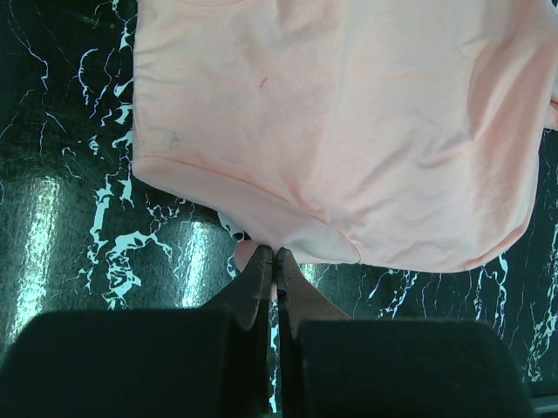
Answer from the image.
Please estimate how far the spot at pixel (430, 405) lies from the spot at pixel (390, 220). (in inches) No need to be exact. Just about 13 in.
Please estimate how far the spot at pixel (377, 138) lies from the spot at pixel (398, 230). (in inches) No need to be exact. Just about 4 in.
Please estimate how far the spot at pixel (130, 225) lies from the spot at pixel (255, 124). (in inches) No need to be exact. Just about 5 in.
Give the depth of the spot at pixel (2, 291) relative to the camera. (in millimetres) Around 226 mm.
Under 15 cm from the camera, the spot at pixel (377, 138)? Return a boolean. false
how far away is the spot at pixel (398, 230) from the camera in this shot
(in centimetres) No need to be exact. Roughly 36 cm.
